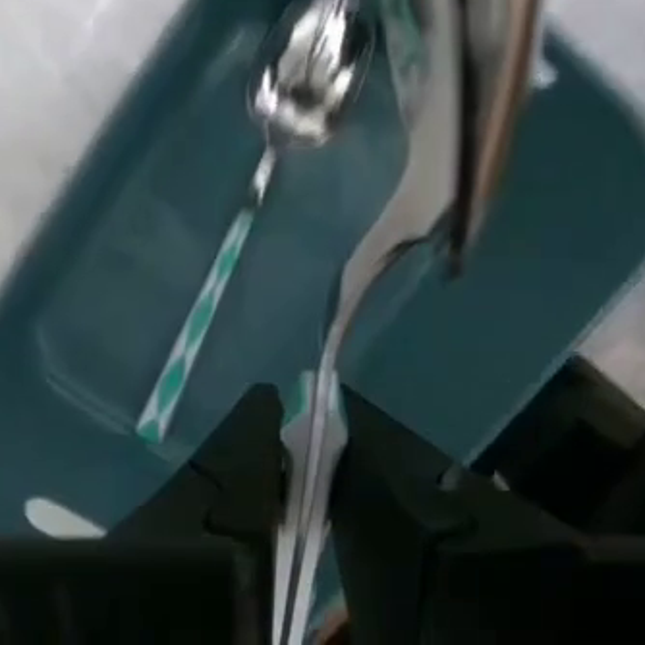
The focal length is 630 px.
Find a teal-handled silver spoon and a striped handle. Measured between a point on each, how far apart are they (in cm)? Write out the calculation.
Teal-handled silver spoon: at (315, 55), depth ≈ 20.4 cm
Striped handle: at (174, 377), depth ≈ 25.2 cm
Difference in the image plane ≈ 12.2 cm
Depth difference = 25.2 − 20.4 = 4.8 cm
Distance = √(difference in the image plane² + depth difference²) = √(12.2² + 4.8²) = 13.1 cm
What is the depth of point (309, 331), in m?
0.248
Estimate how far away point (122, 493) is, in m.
0.236
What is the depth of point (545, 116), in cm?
17.2
